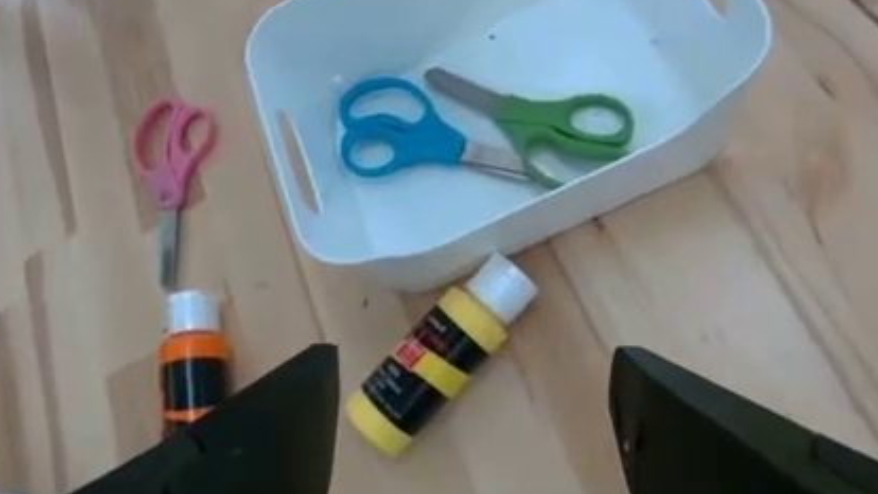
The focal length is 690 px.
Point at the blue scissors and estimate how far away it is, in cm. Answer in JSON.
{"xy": [423, 143], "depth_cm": 35.6}
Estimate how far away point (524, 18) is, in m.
0.37
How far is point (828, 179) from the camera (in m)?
0.30
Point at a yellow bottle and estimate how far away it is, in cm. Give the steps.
Pixel: (418, 380)
Edges: (365, 438), (519, 270)
Apparent size = √((519 - 365)² + (438 - 270)²) = 228 px
Physical size ≈ 9.9 cm
Distance = focal length · physical size / apparent size = 690 · 9.9 / 228 = 30.0 cm
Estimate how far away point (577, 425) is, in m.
0.30
